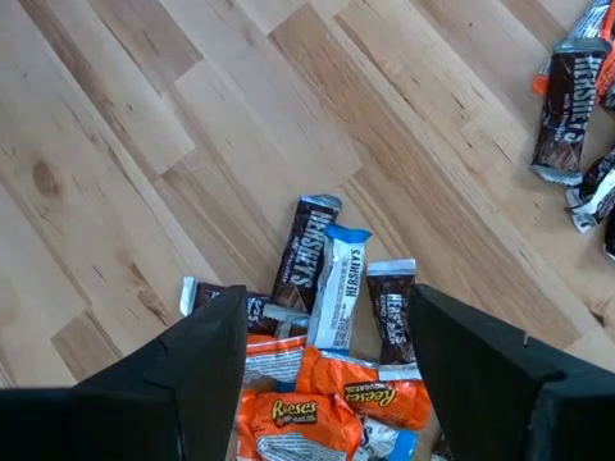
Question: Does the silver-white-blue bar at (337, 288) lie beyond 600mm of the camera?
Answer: No

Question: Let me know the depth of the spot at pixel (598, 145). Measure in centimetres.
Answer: 26.9cm

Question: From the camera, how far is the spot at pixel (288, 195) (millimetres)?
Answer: 290mm

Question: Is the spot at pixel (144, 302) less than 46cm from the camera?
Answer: Yes

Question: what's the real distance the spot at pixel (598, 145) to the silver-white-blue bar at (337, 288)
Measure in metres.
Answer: 0.190m

